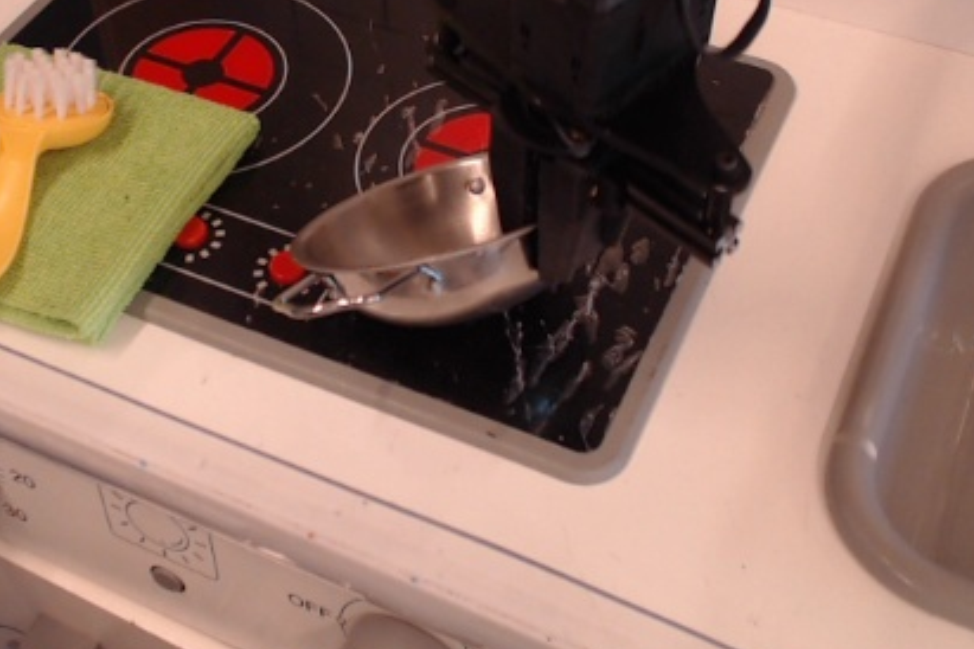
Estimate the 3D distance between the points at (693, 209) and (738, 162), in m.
0.020
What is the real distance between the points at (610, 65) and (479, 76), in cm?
6.0
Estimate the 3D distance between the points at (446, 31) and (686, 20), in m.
0.072
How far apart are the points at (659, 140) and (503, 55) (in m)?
0.064
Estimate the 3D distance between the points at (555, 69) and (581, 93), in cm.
0.9
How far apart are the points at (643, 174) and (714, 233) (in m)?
0.023
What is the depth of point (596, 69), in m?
0.343
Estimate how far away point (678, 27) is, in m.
0.358
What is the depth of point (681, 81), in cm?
35.7
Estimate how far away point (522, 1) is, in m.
0.349
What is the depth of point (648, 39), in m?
0.350
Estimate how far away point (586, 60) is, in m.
0.342
